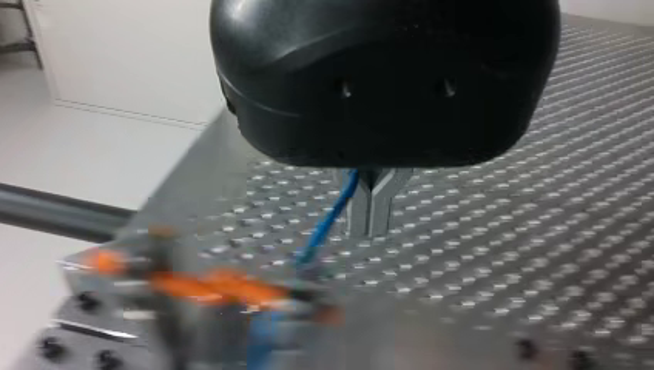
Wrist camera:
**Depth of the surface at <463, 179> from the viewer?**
38.2cm

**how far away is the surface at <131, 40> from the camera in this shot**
144.2cm

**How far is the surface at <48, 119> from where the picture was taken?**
156.6cm

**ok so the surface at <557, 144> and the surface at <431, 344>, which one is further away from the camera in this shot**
the surface at <557, 144>

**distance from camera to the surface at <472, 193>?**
37.1cm

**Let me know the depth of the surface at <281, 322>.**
26.1cm

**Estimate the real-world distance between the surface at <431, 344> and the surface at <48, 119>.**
167.8cm

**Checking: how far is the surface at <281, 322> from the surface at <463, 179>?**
20.1cm

